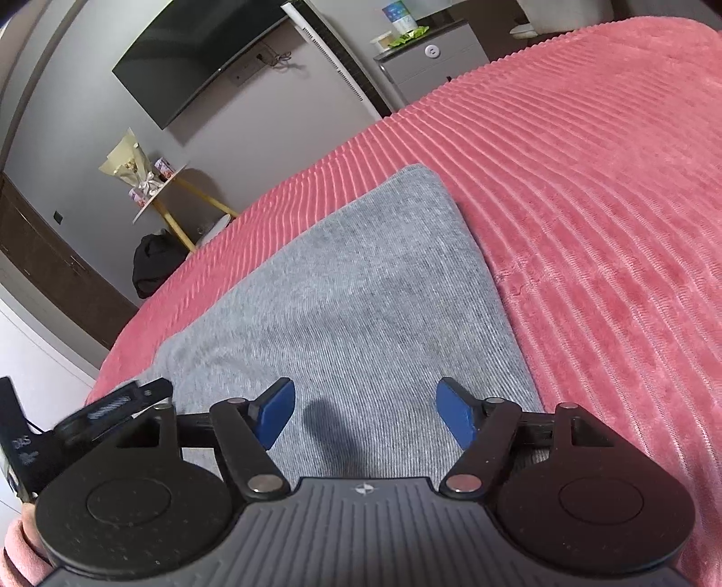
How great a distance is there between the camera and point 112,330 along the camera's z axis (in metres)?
2.67

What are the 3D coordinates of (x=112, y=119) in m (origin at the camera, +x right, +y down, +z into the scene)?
(-1.596, -1.191, 1.404)

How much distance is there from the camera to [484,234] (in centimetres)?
20.0

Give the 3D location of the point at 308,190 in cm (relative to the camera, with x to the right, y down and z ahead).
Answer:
(-8.1, -16.7, 44.8)

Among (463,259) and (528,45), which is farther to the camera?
(528,45)

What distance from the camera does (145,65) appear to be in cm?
117.1

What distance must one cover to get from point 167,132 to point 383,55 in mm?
1332

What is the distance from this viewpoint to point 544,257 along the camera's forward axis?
16.3 centimetres

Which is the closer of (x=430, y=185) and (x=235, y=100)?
(x=430, y=185)

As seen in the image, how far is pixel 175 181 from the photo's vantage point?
1660mm

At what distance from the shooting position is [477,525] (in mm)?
46

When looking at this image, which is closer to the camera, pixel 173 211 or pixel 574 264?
pixel 574 264

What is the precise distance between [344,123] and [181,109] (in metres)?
0.93

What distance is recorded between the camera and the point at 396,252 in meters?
0.18

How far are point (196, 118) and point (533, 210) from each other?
2.02 meters

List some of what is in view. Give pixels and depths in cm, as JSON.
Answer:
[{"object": "pink bedspread", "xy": [609, 203], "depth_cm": 15.3}]

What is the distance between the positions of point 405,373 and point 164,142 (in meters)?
2.18

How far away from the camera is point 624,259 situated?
13.2 cm
